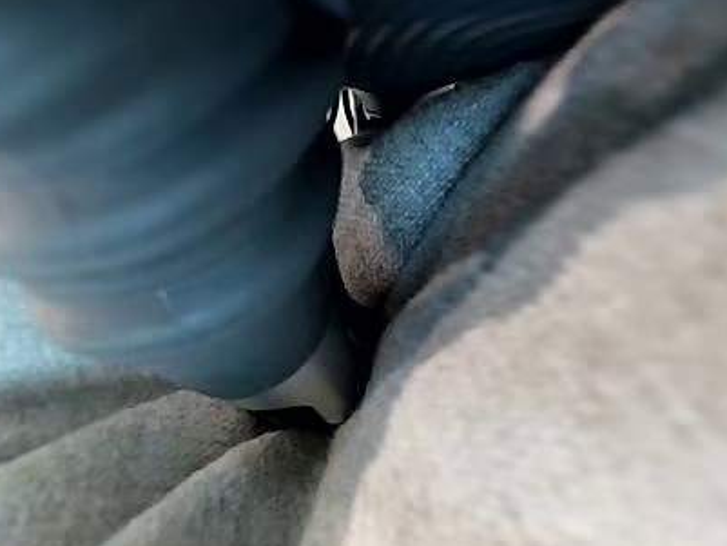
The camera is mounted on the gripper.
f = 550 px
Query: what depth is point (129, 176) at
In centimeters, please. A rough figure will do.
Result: 5 cm.
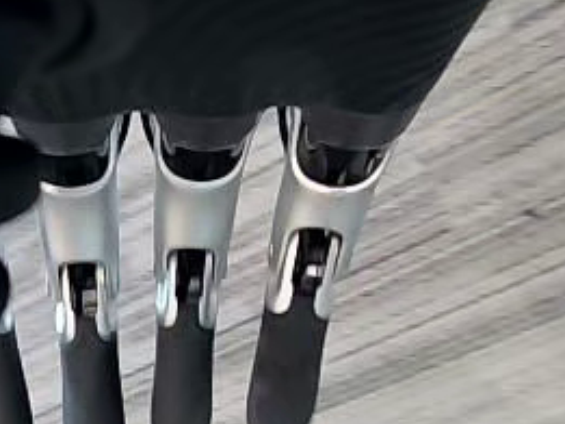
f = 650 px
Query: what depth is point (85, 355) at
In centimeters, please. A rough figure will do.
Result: 13 cm.
